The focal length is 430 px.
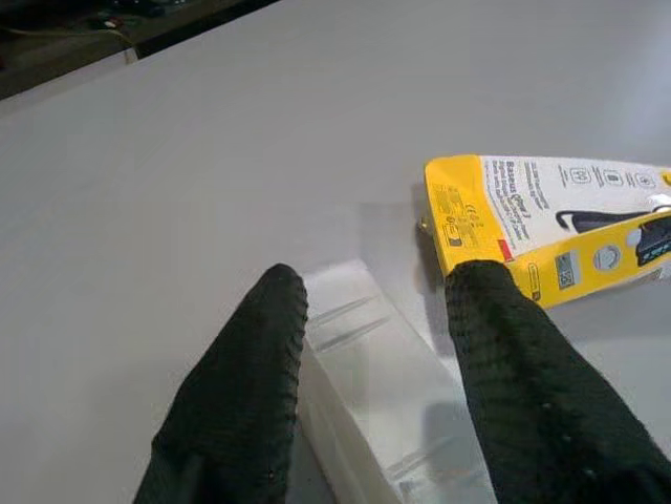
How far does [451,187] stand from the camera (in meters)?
0.270

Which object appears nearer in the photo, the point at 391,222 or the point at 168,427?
the point at 168,427

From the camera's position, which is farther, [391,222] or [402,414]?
[391,222]

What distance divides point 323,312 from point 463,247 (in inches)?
4.80

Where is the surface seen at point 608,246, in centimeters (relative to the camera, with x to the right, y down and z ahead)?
(13.7, -0.4, 21.7)

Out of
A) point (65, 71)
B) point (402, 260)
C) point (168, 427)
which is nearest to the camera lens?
point (168, 427)

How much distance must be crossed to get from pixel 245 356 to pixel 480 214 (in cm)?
21.8

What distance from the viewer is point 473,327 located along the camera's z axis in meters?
0.085

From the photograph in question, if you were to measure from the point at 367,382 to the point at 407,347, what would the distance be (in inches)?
0.92

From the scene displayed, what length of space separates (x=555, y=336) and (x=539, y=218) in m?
0.211

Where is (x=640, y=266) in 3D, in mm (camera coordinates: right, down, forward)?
(157, 6, 223)

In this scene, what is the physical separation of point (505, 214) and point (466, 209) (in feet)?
0.079

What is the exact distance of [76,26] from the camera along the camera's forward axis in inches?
36.66

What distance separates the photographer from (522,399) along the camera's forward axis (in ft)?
0.206

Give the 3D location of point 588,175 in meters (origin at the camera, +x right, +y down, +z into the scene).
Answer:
(0.164, -0.052, 0.281)

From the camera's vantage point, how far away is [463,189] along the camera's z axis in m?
0.270

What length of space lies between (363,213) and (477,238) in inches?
3.62

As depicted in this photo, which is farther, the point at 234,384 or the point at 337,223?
the point at 337,223

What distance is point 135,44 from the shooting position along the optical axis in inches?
35.39

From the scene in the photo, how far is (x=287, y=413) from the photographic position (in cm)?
6.8

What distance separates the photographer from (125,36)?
0.903 metres

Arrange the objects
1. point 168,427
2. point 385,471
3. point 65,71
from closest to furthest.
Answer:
point 168,427, point 385,471, point 65,71

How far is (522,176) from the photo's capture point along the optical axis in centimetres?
27.8
